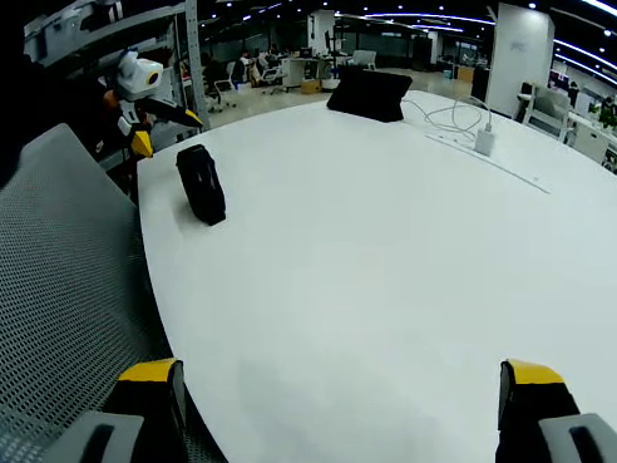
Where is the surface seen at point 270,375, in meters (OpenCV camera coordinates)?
(-0.031, 0.108, 0.179)

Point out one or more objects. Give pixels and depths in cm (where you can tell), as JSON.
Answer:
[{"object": "tape measure", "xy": [200, 182], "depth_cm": 31.0}, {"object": "grey mesh chair", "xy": [34, 309]}]

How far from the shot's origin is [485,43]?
3.53 metres

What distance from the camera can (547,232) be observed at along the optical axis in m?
0.27

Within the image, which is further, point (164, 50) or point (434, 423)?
point (164, 50)

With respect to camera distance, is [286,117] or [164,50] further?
[164,50]

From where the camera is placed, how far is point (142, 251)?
0.32 meters

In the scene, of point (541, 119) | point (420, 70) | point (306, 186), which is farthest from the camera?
point (420, 70)

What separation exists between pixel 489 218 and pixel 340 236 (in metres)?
0.21

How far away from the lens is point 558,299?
19.0 cm

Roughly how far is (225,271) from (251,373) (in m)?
0.12

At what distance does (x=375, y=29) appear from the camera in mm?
4813

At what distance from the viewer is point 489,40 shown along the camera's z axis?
3363 millimetres

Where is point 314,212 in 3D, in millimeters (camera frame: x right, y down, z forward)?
(7, -24, 336)

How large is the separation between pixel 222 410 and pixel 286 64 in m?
5.42

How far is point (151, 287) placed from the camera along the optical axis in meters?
0.28

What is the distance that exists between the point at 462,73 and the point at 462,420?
262.32 inches

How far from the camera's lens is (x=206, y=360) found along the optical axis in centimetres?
19.0
